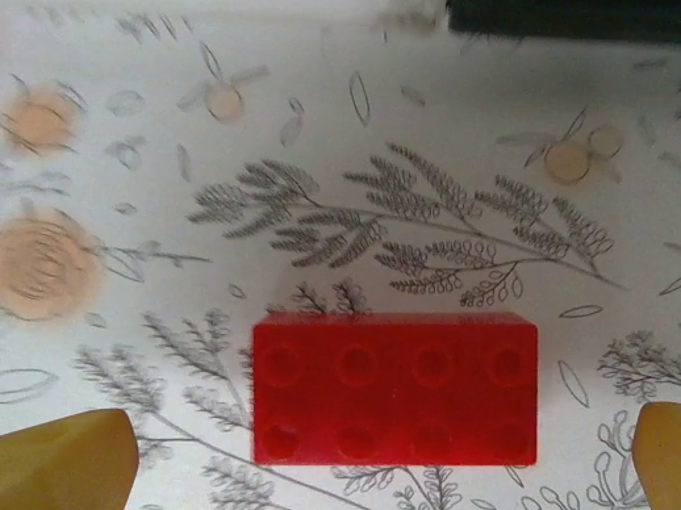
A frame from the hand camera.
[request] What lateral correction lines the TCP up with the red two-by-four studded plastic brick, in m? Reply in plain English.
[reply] 0.002 meters to the right, roughly.
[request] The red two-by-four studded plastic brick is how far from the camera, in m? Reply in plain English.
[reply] About 0.110 meters.
